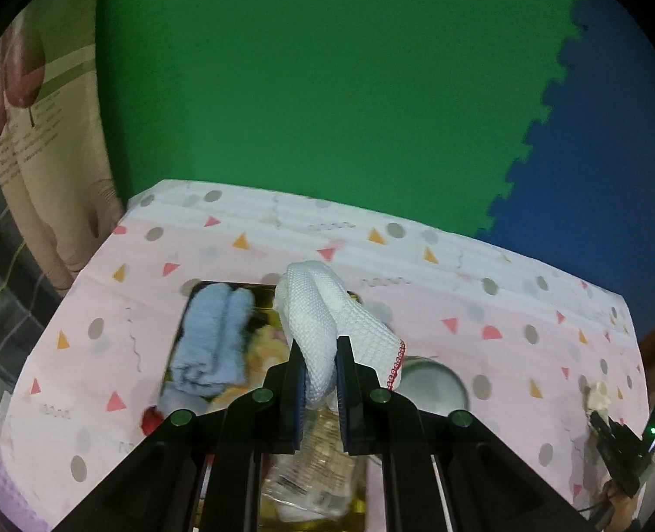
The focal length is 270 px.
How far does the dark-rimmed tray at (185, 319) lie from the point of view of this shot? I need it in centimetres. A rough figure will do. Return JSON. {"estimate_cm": 22}
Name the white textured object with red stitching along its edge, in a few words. A white cloth
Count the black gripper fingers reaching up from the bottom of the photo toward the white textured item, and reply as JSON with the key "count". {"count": 2}
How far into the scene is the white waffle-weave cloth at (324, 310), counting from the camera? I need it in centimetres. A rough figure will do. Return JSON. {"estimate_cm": 13}
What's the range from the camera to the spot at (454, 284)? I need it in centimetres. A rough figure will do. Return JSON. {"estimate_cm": 35}
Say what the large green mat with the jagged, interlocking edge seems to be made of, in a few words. Foam
